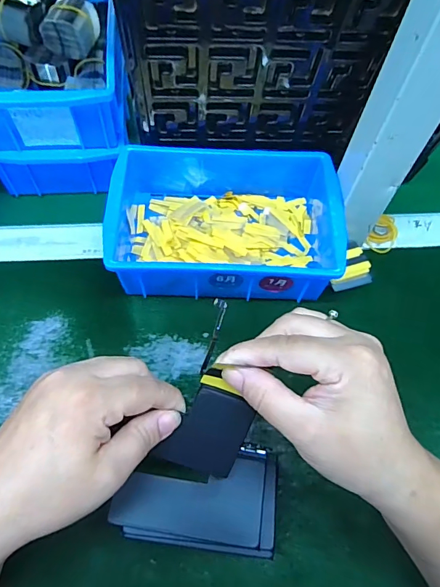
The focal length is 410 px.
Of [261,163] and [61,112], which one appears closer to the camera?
[61,112]

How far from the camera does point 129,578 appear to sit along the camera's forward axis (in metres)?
0.281

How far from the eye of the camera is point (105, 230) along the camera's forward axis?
342mm

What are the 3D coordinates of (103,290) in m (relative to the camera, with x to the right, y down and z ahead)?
(-0.109, -0.003, 0.389)

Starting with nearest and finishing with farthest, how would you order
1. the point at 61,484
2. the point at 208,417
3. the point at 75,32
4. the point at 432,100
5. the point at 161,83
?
the point at 61,484
the point at 208,417
the point at 432,100
the point at 161,83
the point at 75,32

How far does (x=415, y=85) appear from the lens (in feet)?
0.862

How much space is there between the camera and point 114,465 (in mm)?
209

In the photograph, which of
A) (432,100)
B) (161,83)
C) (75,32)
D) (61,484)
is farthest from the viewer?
(75,32)

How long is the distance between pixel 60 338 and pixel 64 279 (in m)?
0.060

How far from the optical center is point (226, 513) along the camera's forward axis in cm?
26.8

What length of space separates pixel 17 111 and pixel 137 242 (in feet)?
0.485

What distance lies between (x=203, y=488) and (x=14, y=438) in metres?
0.127

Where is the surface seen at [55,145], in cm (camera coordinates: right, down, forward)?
(-15.3, -13.8, 38.6)

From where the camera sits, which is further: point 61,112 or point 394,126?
point 61,112

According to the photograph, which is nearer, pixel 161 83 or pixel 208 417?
pixel 208 417

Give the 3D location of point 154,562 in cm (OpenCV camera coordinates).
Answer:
(-4.5, 18.5, 28.5)

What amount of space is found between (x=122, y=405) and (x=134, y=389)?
0.035ft

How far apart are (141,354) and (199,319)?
0.199 feet

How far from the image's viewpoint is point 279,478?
31.6 cm

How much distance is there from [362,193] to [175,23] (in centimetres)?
19.3

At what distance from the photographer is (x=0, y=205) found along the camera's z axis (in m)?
0.449

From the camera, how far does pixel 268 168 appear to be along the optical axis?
16.29 inches

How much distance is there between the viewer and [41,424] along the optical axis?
20.0 centimetres
